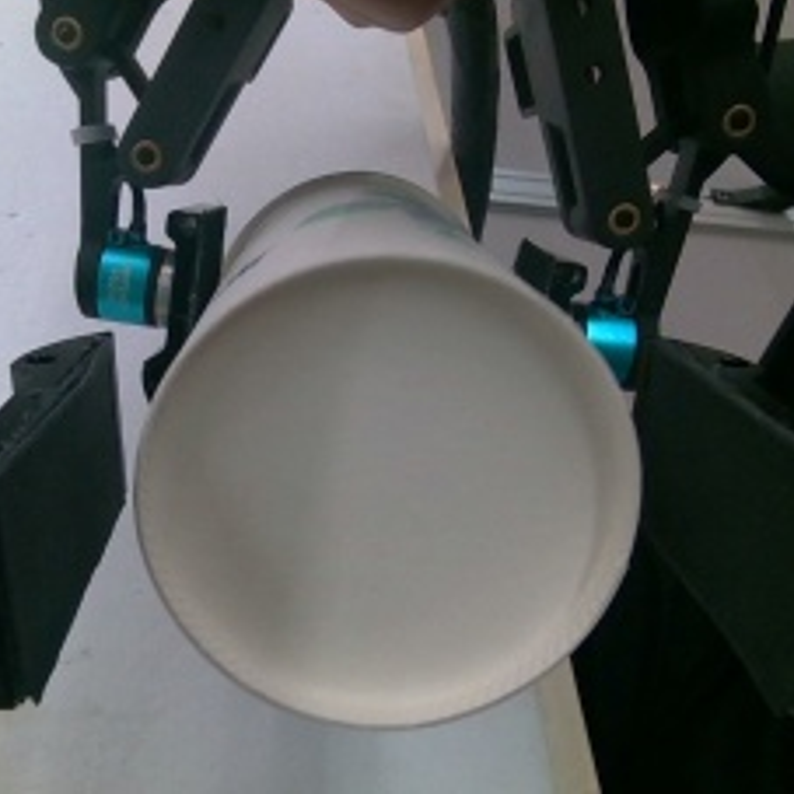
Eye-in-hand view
Q: is the paper cup seen at (386, 480) thinner than 0.11m across
A. No B. Yes
A: B.
Q: Where along the depth axis is the paper cup seen at (386, 480), counting from the camera?
A. 0.02m B. 0.07m C. 0.04m
A: B.
